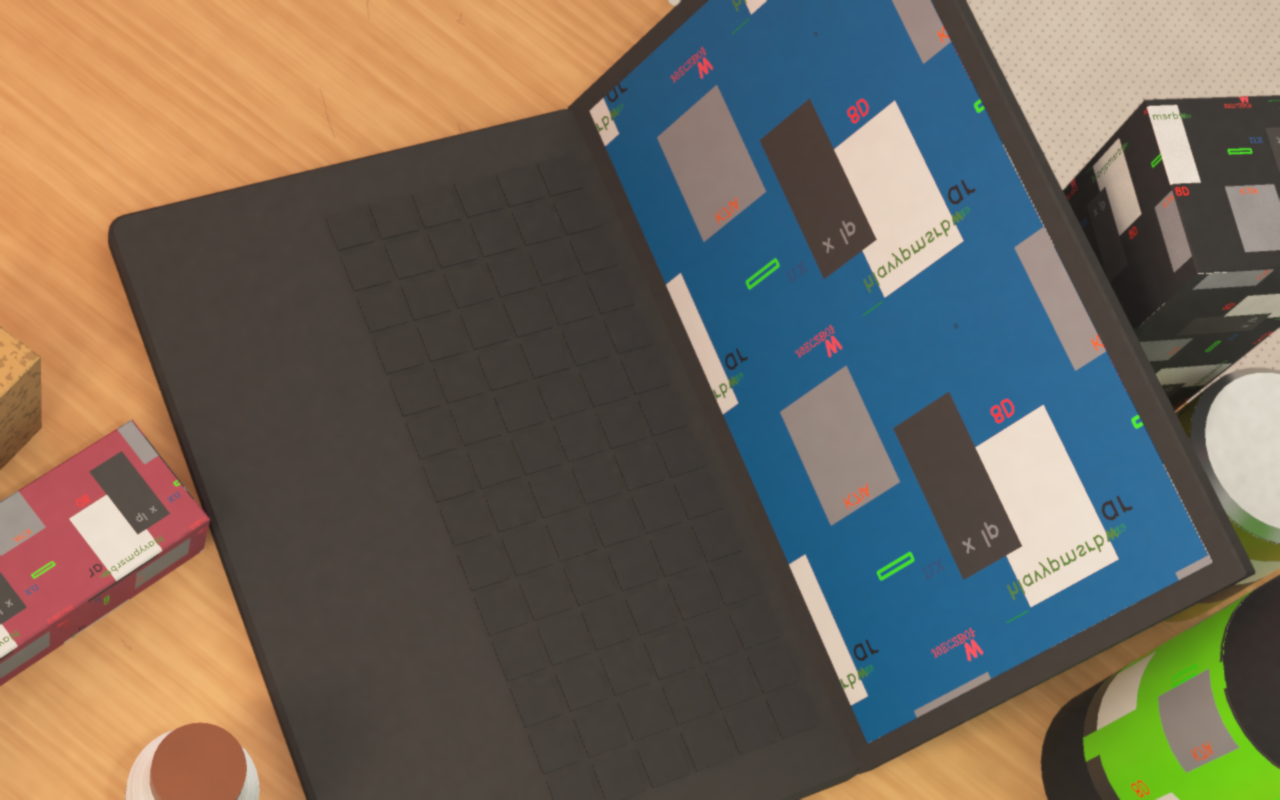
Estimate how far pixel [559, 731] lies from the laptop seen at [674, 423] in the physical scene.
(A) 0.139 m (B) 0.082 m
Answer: (A)
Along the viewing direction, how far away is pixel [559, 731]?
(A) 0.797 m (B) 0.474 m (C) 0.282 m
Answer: (A)
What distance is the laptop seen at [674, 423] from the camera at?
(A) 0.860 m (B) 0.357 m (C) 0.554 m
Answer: (A)
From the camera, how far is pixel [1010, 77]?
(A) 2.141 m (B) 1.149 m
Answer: (A)
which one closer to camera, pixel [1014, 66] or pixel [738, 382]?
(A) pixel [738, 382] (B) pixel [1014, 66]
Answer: (A)
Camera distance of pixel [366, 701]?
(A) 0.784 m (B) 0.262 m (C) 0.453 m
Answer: (A)
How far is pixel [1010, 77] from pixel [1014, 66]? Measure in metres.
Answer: 0.015 m
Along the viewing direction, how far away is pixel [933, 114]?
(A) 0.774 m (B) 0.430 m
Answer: (A)
